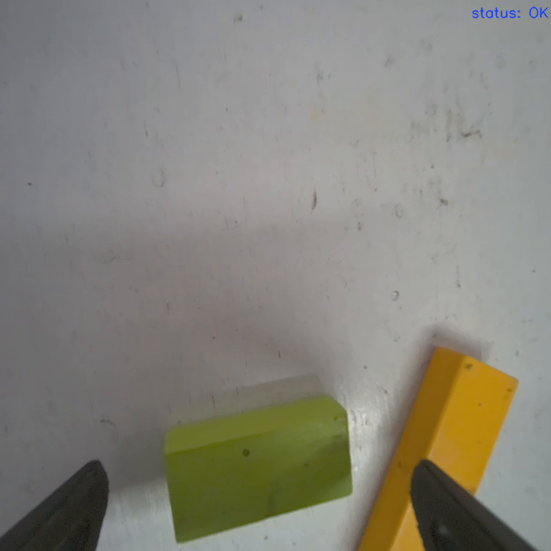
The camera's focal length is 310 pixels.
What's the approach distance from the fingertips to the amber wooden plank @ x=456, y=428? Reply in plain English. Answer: Only counting the approach direction, the amber wooden plank @ x=456, y=428 is forward of the fingertip plane by 1.9 centimeters.
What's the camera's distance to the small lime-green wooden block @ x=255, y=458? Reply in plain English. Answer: The scene depth at the small lime-green wooden block @ x=255, y=458 is 9.8 centimeters.
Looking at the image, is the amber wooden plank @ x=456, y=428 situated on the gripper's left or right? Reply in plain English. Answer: With the gripper as reference, the amber wooden plank @ x=456, y=428 sits to the right.
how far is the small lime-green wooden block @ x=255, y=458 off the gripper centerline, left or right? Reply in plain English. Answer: The horizontal offset in the image from the tool tip to the small lime-green wooden block @ x=255, y=458 is 0.4 centimeters right.
